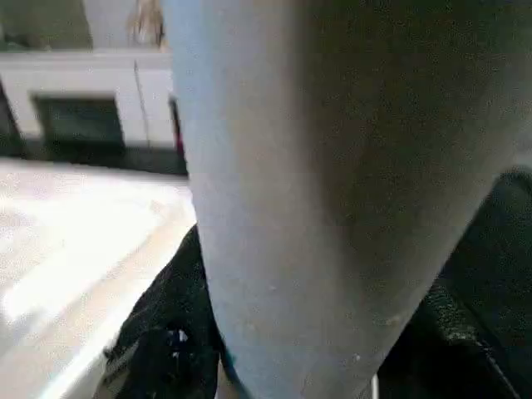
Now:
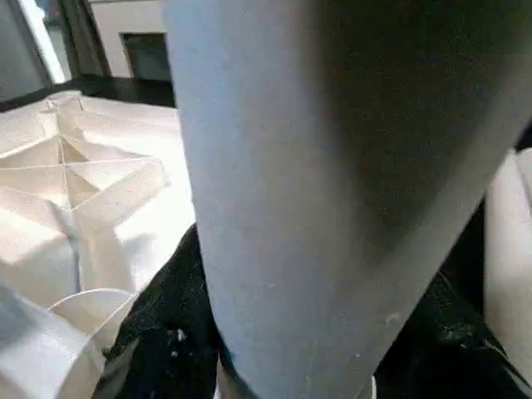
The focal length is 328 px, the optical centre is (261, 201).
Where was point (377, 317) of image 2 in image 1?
on the gripper
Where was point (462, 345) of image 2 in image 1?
on the gripper
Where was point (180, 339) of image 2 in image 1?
on the gripper
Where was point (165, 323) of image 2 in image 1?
on the gripper
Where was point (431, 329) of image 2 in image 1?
on the gripper
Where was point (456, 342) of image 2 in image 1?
on the gripper
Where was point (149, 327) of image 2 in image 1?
on the gripper
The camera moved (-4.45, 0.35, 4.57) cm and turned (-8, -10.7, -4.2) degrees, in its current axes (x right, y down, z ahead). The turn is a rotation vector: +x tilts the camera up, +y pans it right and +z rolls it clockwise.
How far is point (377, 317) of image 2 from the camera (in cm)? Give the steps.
Match in image 1: it moves with the camera, so can't triangulate
Estimated depth ≈ 6.1 cm
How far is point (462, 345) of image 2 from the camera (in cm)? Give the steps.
Match in image 1: it moves with the camera, so can't triangulate
Estimated depth ≈ 6.5 cm
